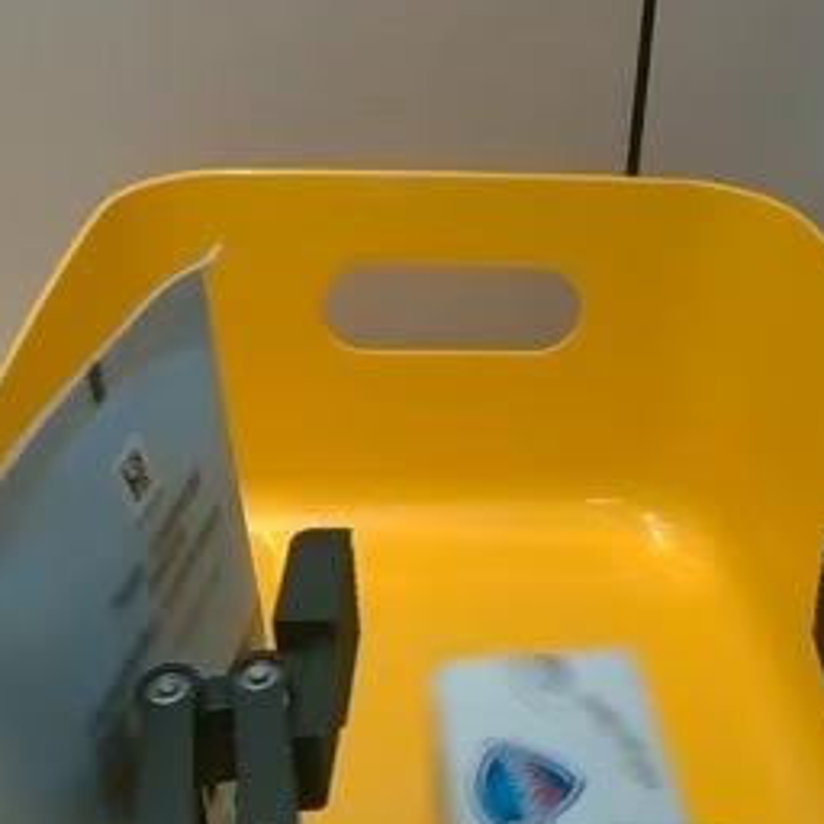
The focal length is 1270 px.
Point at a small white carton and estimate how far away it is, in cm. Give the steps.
Pixel: (542, 761)
Edge pixels: (441, 752), (660, 741)
Apparent span = sqrt((660 - 441)^2 + (752 - 741)^2) = 219 px
Actual span: about 5.4 cm
Depth = focal length * actual span / apparent span = 1270 * 5.4 / 219 = 31.3 cm
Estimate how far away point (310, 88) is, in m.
0.390
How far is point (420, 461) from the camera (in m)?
0.415
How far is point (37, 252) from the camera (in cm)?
40.3
